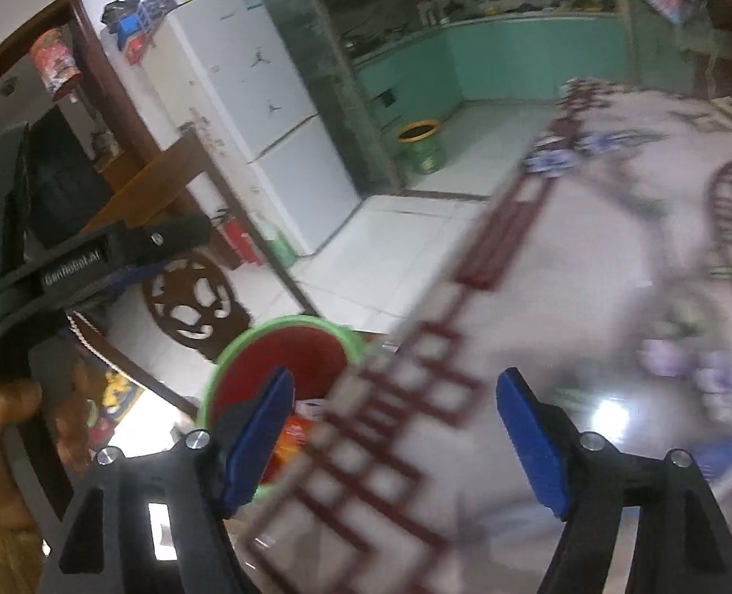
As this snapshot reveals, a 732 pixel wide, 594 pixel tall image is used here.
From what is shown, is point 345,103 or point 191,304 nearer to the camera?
point 191,304

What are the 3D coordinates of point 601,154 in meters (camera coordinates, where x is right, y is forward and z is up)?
(0.283, 0.314, 0.173)

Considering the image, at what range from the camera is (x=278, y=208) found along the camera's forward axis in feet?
5.157

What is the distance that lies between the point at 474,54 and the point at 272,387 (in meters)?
2.874

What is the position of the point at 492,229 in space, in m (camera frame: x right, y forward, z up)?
(0.119, 0.303, 0.064)

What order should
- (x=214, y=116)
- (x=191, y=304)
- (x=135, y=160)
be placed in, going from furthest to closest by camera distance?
(x=135, y=160) → (x=214, y=116) → (x=191, y=304)

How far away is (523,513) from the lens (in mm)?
147

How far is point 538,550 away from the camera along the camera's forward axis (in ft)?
0.420

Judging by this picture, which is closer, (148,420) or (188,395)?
(148,420)

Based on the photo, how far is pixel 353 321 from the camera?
4.509ft

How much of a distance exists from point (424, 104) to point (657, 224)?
7.616 ft

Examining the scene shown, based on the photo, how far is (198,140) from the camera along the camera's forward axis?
516 mm

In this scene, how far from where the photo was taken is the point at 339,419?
23.7 centimetres

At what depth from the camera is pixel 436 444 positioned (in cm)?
19.8

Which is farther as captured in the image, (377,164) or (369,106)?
(377,164)

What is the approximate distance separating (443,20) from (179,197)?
2360mm

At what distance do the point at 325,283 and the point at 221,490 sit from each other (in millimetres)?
1552

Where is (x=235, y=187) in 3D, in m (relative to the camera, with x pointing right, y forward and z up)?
(-0.681, 1.606, 0.556)

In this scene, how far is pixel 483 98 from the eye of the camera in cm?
235.7

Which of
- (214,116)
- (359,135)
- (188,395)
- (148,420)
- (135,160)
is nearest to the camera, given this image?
(148,420)

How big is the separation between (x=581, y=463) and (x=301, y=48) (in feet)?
6.086

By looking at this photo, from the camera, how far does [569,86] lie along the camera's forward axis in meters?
0.473

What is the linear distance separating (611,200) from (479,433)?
0.854 feet
